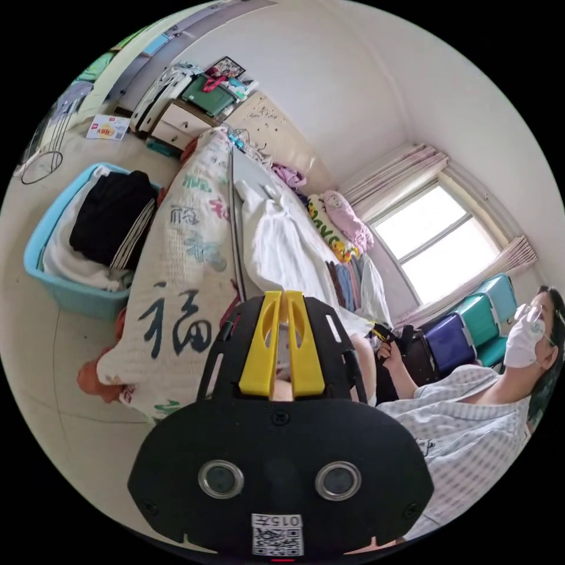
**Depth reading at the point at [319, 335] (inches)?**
3.3 inches.

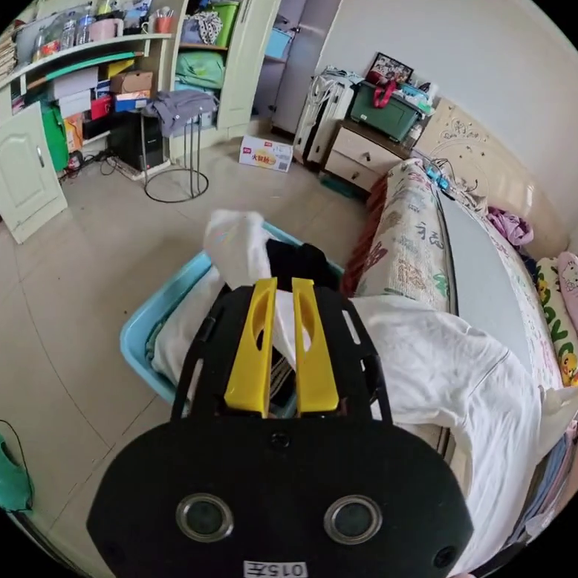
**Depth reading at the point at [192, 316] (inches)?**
18.4 inches.

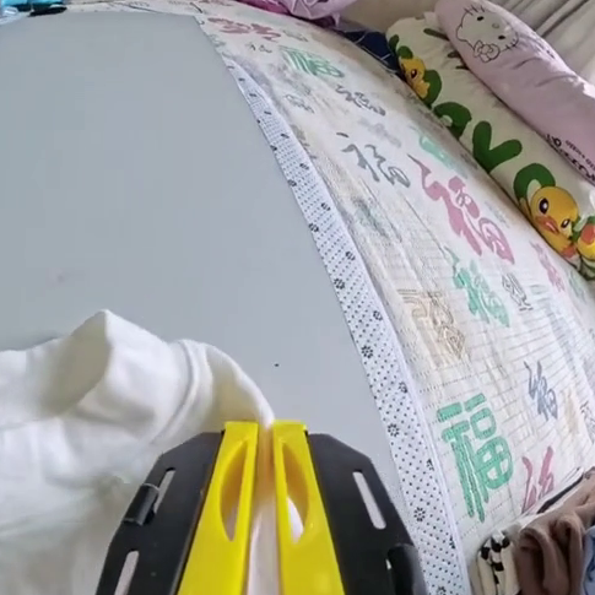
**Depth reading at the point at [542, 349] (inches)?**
17.9 inches.

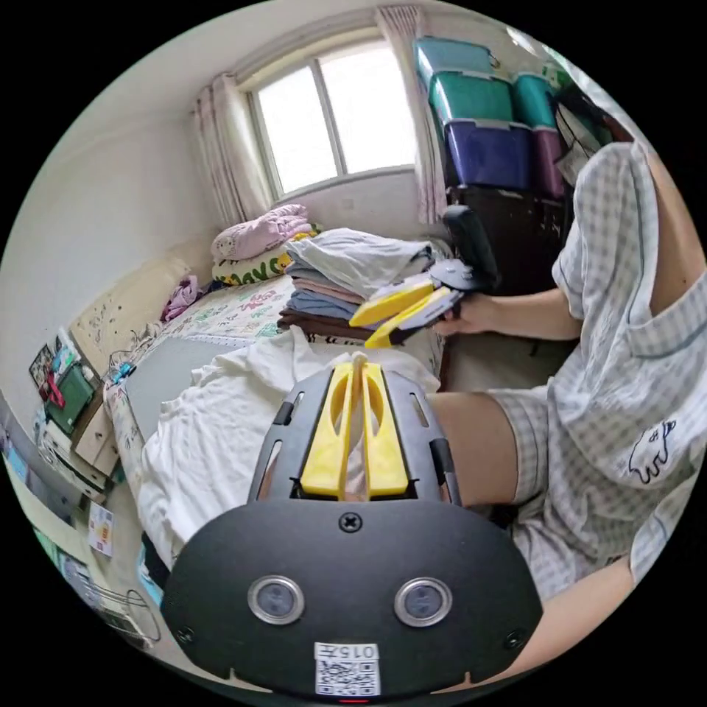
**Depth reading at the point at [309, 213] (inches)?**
63.8 inches.

